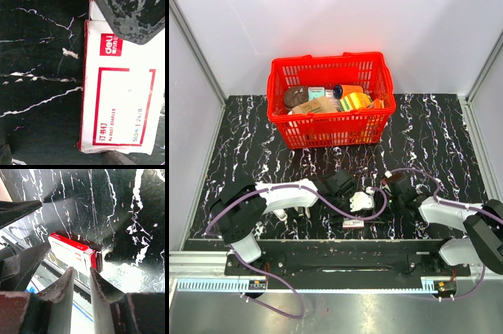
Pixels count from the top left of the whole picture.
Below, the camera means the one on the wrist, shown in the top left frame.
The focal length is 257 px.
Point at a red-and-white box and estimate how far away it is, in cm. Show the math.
Position in the image: (127, 90)
Endpoints: (83, 74), (164, 88)
Span in pixels = √((164 - 83)² + (88 - 74)²) = 82 px
Physical span ≈ 4.0 cm
Depth = focal length · physical span / span in pixels = 257 · 4.0 / 82 = 12.5 cm
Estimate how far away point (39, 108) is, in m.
0.142
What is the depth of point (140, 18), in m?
0.079
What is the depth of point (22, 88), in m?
0.138
